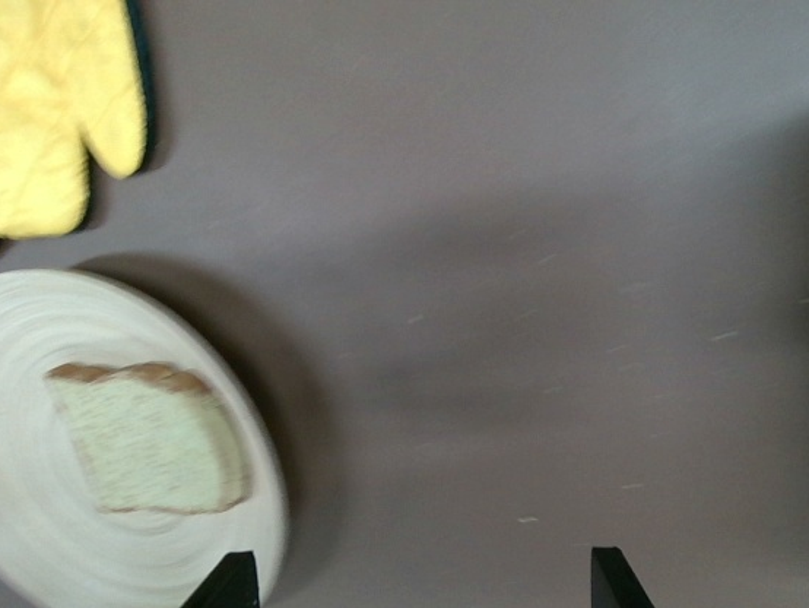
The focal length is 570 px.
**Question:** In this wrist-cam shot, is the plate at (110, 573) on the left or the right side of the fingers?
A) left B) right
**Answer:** A

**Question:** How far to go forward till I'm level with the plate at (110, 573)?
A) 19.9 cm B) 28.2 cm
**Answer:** B

